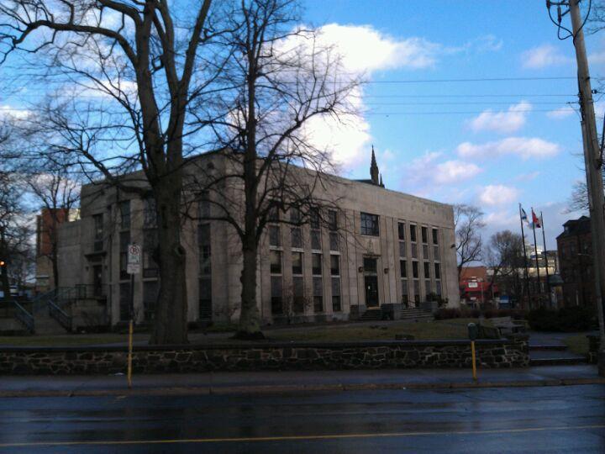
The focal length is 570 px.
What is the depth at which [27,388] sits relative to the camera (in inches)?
567

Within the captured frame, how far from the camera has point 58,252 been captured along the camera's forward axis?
56594 millimetres

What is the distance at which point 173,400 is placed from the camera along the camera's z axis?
42.1 ft

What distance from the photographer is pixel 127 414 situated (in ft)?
35.3

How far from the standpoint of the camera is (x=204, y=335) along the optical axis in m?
32.2

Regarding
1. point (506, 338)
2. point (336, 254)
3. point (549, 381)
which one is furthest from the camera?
point (336, 254)

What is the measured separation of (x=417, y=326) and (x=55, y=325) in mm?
25927

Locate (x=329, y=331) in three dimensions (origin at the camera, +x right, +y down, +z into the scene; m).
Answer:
(1.38, 5.30, 29.14)

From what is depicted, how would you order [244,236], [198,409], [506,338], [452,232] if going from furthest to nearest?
[452,232], [244,236], [506,338], [198,409]

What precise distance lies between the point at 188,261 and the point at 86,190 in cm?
945

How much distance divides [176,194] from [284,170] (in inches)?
245

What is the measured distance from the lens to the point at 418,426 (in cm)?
905

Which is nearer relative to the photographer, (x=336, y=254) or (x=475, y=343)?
(x=475, y=343)

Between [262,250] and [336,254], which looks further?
[336,254]

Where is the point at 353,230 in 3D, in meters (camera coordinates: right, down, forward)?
(4.30, 0.32, 48.62)

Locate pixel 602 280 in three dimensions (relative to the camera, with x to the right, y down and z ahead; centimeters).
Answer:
(850, 151, 1631)

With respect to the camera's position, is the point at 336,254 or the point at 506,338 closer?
the point at 506,338

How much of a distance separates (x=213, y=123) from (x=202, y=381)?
7.88m

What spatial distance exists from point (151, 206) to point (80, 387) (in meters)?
11.9

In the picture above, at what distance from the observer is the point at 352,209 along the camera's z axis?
168 ft

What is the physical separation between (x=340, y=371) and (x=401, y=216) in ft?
139

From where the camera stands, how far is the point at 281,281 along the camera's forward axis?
4303 centimetres

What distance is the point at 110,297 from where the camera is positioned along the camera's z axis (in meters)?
46.1
